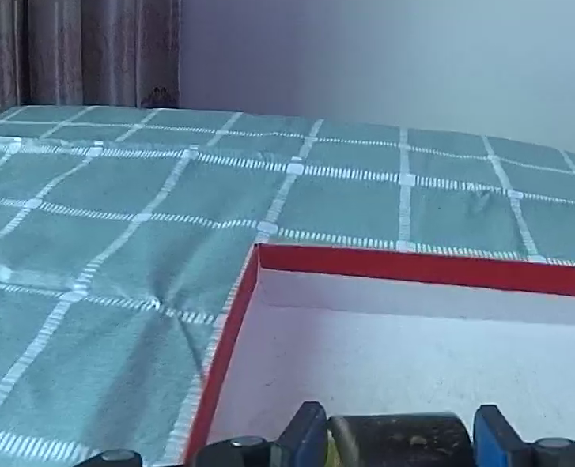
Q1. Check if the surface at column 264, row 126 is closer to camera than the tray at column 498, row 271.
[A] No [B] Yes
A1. A

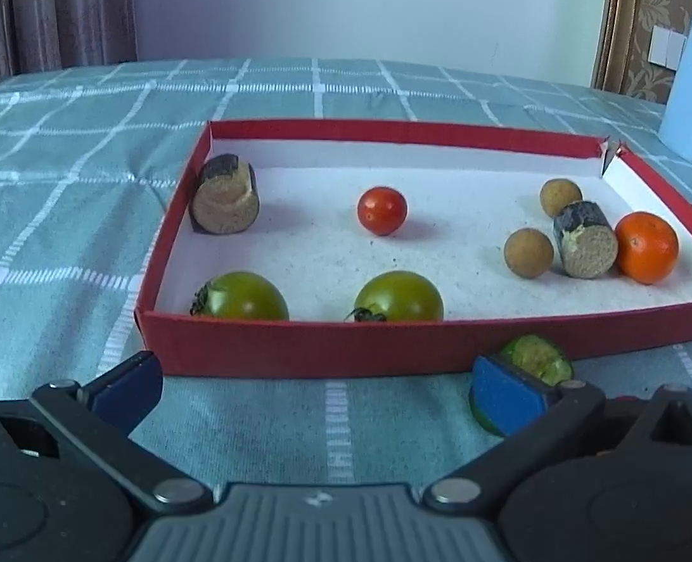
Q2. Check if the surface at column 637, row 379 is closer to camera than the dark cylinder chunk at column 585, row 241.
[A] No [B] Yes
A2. B

